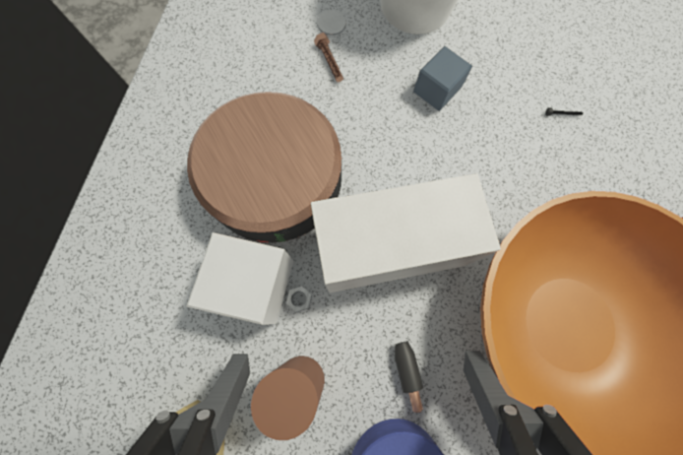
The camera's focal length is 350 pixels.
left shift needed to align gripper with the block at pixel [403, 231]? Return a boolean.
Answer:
False
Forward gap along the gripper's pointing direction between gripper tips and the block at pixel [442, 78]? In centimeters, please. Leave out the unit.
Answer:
9.6
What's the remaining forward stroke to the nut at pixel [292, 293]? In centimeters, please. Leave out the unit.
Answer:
3.6
